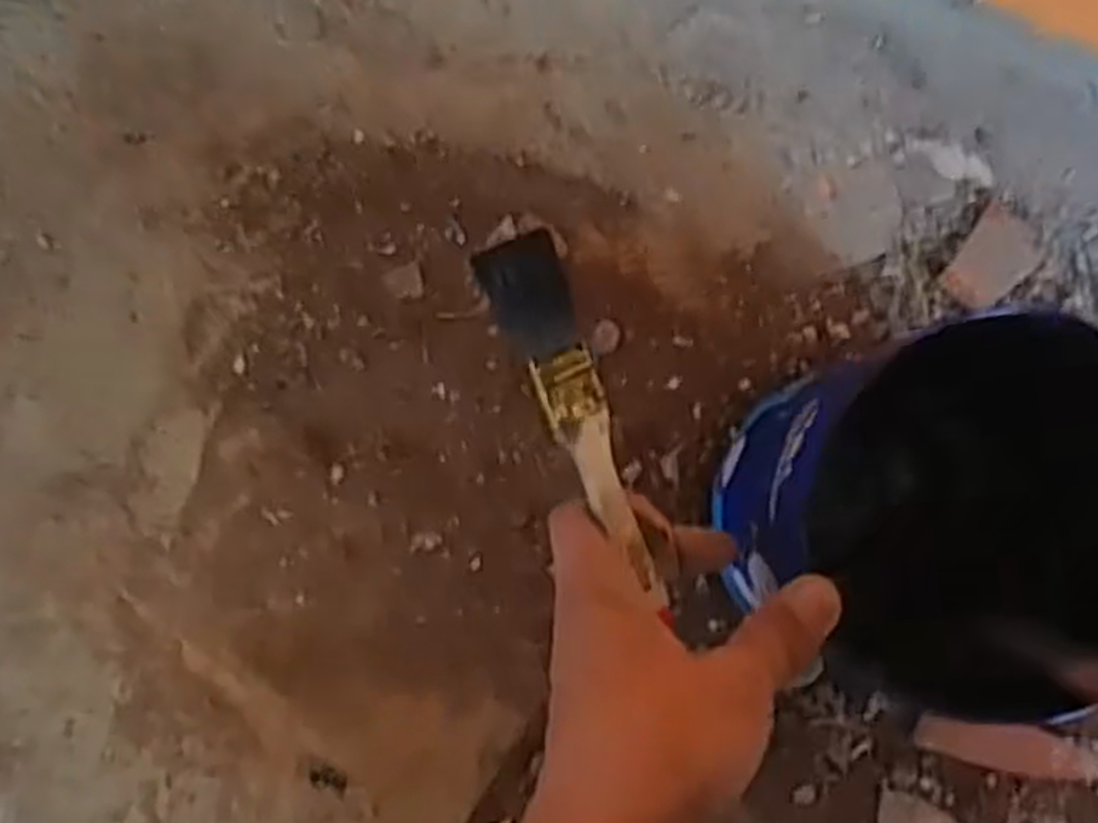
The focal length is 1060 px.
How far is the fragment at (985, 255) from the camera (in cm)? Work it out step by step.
Edges: (1023, 218), (964, 308)
Actual span ≈ 5.5 cm
Span in pixels = √((1023 - 964)² + (308 - 218)²) = 108 px
Distance = focal length · actual span / span in pixels = 1060 · 5.5 / 108 = 54.0 cm
